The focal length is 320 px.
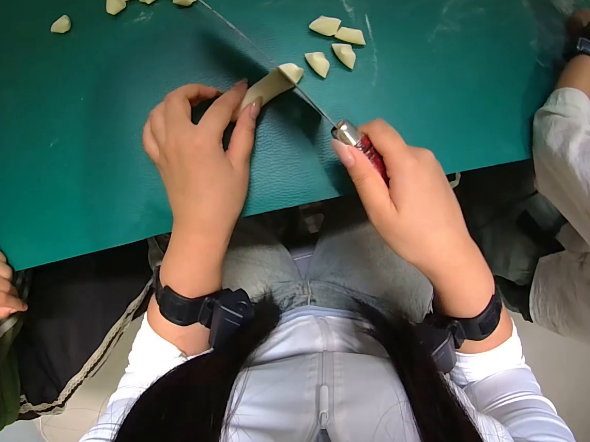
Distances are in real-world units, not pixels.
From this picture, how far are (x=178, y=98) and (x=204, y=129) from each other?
3.7cm

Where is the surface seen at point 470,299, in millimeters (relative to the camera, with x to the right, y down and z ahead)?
(142, 60, 222)

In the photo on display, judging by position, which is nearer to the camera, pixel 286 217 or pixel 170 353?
pixel 170 353

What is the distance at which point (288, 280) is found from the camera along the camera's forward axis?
47.6cm

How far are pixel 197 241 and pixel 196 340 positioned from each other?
0.11 m

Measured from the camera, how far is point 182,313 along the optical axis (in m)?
0.28

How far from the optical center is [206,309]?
0.29 metres

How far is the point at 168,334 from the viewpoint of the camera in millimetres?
287

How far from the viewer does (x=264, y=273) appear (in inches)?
17.69

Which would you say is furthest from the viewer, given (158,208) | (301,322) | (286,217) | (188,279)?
(286,217)

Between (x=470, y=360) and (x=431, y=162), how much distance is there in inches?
7.83

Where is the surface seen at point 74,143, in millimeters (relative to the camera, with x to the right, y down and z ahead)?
(-238, -89, 282)

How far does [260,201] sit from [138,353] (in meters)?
0.22

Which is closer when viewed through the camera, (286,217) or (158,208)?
(158,208)

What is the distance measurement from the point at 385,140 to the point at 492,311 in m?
0.17

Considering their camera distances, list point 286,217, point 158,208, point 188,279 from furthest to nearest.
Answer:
1. point 286,217
2. point 158,208
3. point 188,279

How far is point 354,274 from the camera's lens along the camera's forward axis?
45.0cm

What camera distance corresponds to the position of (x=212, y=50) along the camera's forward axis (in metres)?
0.28

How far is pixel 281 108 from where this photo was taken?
301mm

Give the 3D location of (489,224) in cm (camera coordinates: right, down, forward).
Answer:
(36.7, 0.3, 51.7)

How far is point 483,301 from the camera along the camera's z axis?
22.8 cm

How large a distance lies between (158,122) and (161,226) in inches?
4.40

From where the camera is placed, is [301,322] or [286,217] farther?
[286,217]
